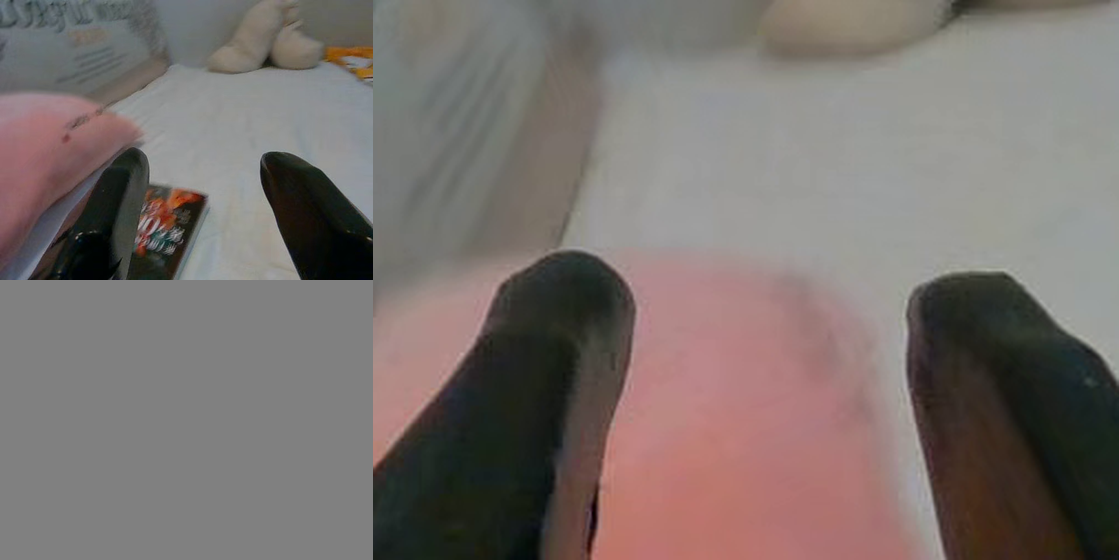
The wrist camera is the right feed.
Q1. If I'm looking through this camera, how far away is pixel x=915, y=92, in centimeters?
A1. 88.4 centimeters

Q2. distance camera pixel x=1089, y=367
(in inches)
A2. 3.1 inches

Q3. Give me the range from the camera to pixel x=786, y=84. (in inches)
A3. 37.0 inches

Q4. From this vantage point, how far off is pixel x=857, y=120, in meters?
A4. 0.848 meters

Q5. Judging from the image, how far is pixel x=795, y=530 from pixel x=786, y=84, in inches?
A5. 28.3 inches

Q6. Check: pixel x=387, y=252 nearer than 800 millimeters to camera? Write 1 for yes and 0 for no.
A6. 1

